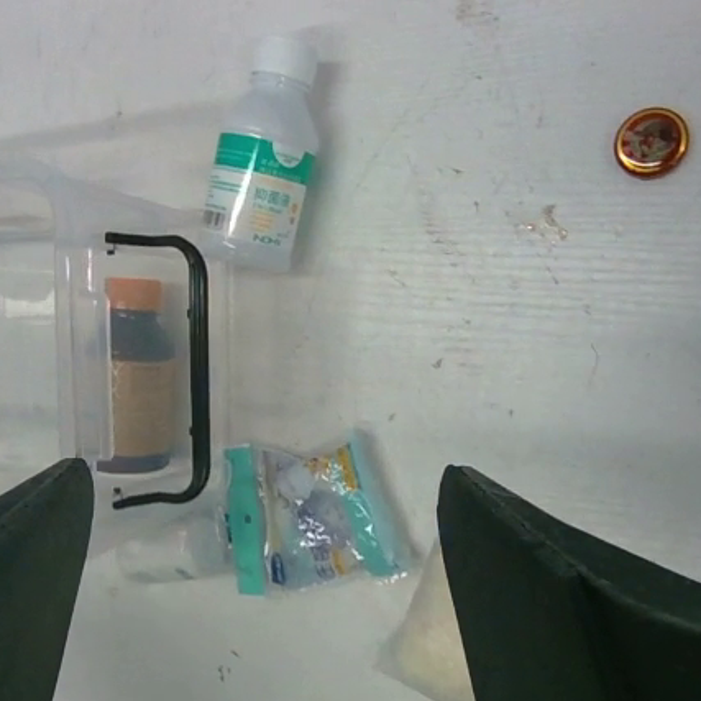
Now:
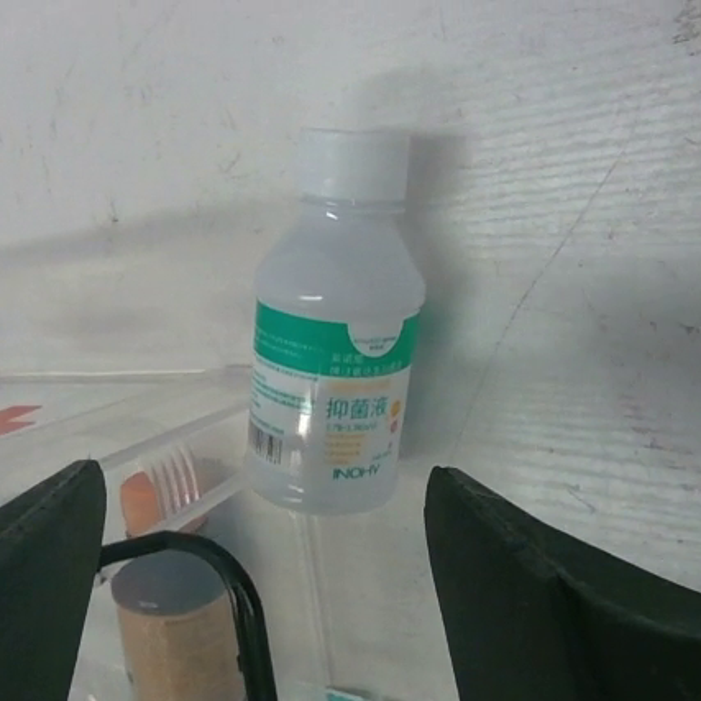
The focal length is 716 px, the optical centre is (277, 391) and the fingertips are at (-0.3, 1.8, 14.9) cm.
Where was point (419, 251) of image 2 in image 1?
[317, 122]
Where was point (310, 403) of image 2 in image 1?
[245, 188]
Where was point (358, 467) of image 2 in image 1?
[268, 236]
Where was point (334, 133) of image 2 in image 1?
[279, 37]
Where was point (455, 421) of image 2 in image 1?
[329, 234]
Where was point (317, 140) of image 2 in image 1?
[269, 40]
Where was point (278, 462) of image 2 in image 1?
[220, 229]
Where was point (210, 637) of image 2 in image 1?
[159, 383]
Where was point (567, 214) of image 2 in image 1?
[399, 110]
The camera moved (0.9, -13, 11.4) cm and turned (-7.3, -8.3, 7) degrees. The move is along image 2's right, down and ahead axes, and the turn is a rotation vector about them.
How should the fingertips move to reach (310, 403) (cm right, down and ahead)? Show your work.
In image 1: (245, 188)
Lens distortion: small
With the camera's turn undone = (245, 188) rotated by (7.3, 8.3, -7) degrees = (318, 84)
Disparity in y = 84 - 403 = -319 px
Pixels from centre = 84 - 391 = -307 px
Depth = (focal length · move down - pixels from centre · move ahead) / disparity = (716 · (-13) - (-307) · 11.4) / (-319) = (-9308 - (-3499.8)) / (-319) = -5808.2 / (-319) = 18.2 cm
Right of the camera = (x - centre x) · depth / focal length = (310 - 277) · 18.2 / 716 = 0.8 cm
Down from the camera = (y - centre y) · depth / focal length = (403 - 391) · 18.2 / 716 = 0.3 cm
Offset = (right, down, depth) - fingertips = (0.8, 0.3, 18.2) - (-0.3, 1.8, 14.9) = (1.1, -1.5, 3.3) cm
Would closing now pinch that exact spot? no
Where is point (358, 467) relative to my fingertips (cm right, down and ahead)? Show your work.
In image 1: (268, 236)
Lens distortion: small
With the camera's turn undone = (268, 236) rotated by (7.3, 8.3, -7) degrees = (348, 132)
Disparity in y = 132 - 467 = -335 px
Pixels from centre = 132 - 391 = -259 px
Depth = (focal length · move down - pixels from centre · move ahead) / disparity = (716 · (-13) - (-259) · 11.4) / (-335) = (-9308 - (-2952.6)) / (-335) = -6355.4 / (-335) = 19.0 cm
Right of the camera = (x - centre x) · depth / focal length = (358 - 277) · 19.0 / 716 = 2.1 cm
Down from the camera = (y - centre y) · depth / focal length = (467 - 391) · 19.0 / 716 = 2.0 cm
Offset = (right, down, depth) - fingertips = (2.1, 2.0, 19.0) - (-0.3, 1.8, 14.9) = (2.4, 0.2, 4.1) cm
Would closing now pinch that exact spot? no
